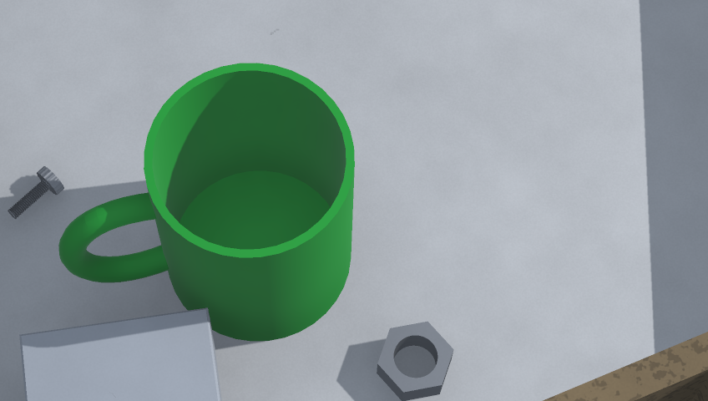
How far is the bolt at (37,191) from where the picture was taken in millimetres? 720 mm
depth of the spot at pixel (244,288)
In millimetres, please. 646 mm
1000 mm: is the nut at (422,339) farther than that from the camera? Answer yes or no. No
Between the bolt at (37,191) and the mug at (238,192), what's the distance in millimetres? 79 mm
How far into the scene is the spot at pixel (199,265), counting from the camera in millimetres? 636 mm
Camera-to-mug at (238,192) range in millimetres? 725 mm
